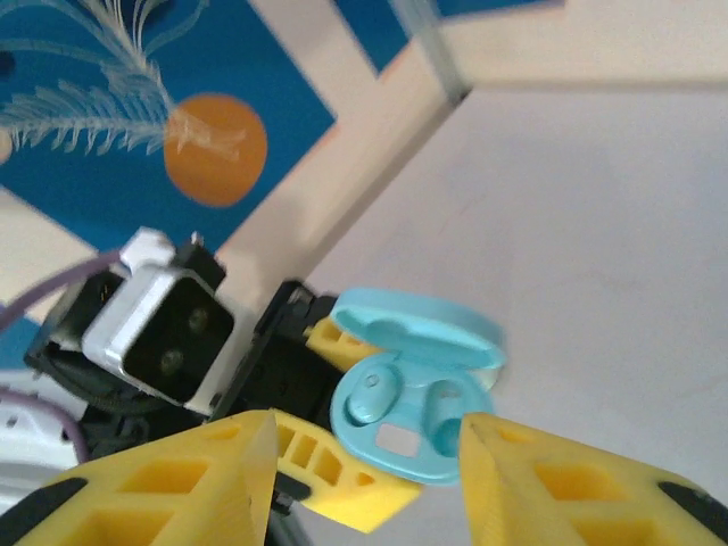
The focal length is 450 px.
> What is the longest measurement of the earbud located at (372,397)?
22 millimetres
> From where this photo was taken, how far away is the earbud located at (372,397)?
156 millimetres
